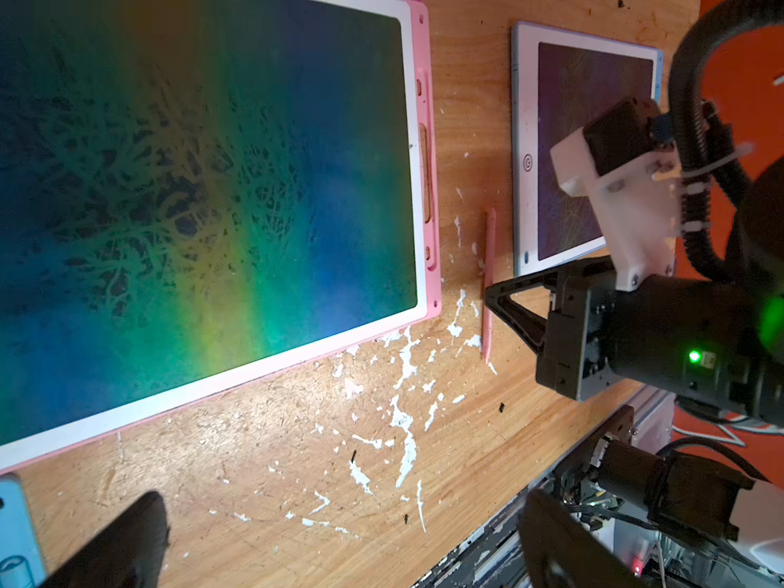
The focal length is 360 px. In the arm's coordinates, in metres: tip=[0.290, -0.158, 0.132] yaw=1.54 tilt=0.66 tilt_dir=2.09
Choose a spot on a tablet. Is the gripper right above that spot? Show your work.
Tablet: pixel (576, 73)
Where the gripper would land: (225, 386)
Error right in the image ≈ 0.317 m
Error up in the image ≈ 0.212 m
Image right, in the arm's axes = (cos(yaw), sin(yaw)) = (cos(1.54), sin(1.54)) = (0.031, 1.000)
Image up, in the arm's axes = (-sin(yaw), cos(yaw)) = (-1.000, 0.031)
Move = error right · image right + error up · image up = 0.317 · (0.031, 1.000) + 0.212 · (-1.000, 0.031) = (-0.202, 0.324) m
Target = tip + move = (0.290, -0.158) + (-0.202, 0.324) = (0.088, 0.166) m
Length of the move = √((-0.202)² + 0.324²) = 0.382 m
Lined up (within 0.02 m)? 0.382 ≥ 0.02, so no
